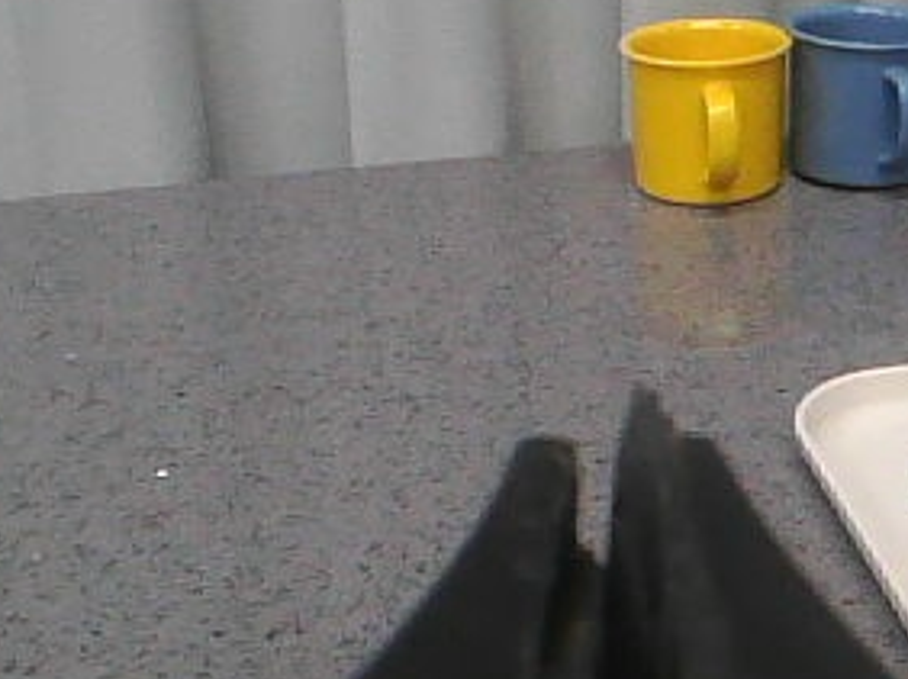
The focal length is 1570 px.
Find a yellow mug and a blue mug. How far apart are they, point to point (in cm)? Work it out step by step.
Yellow mug: pixel (703, 75), depth ≈ 66.4 cm
Blue mug: pixel (867, 59), depth ≈ 67.8 cm
Gap in the image plane ≈ 7.2 cm
Depth gap = 67.8 − 66.4 = 1.4 cm
Distance = √(gap in the image plane² + depth gap²) = √(7.2² + 1.4²) = 7.3 cm
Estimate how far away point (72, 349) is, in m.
0.583
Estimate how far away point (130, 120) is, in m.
0.736
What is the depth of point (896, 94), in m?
0.679
